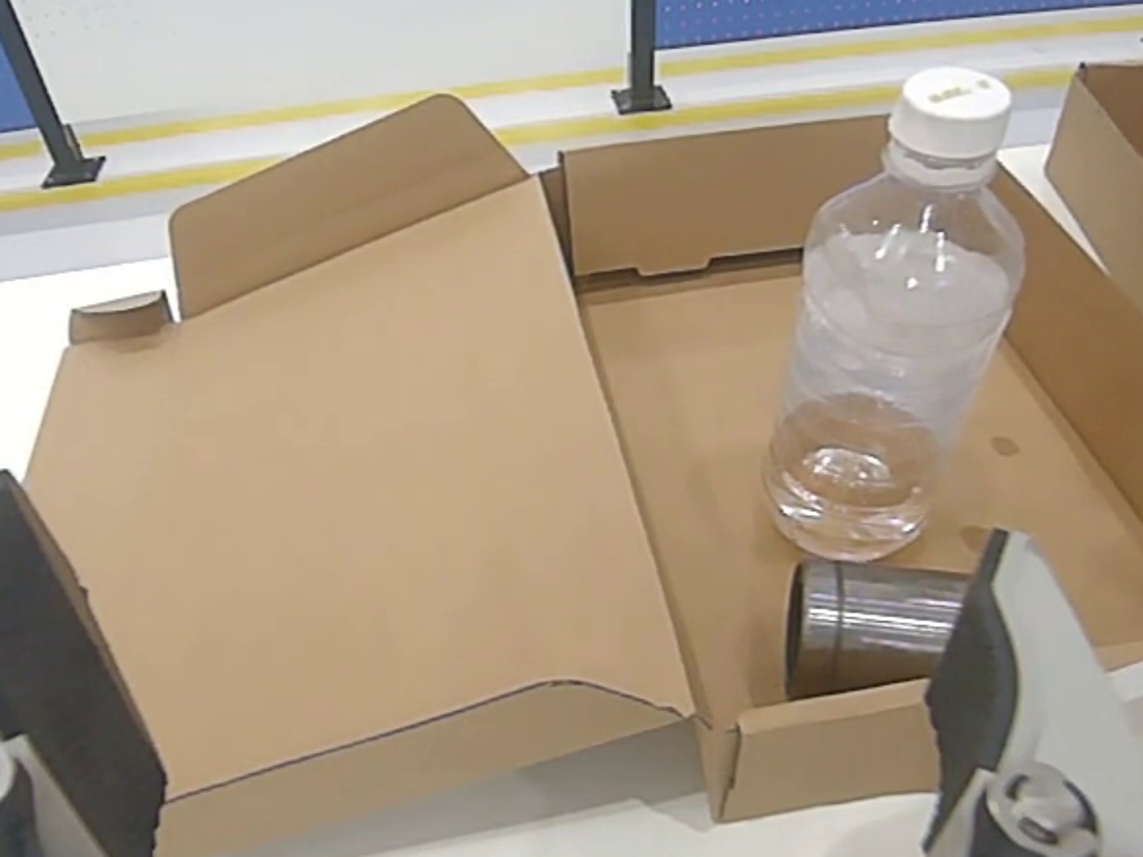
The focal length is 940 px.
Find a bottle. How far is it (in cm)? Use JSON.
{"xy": [913, 262], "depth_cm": 27.8}
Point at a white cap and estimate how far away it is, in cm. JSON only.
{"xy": [948, 112], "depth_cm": 24.8}
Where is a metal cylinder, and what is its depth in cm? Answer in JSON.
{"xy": [862, 627], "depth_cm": 29.6}
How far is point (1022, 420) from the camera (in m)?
0.415
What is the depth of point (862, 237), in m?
0.285
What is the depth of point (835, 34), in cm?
228.4
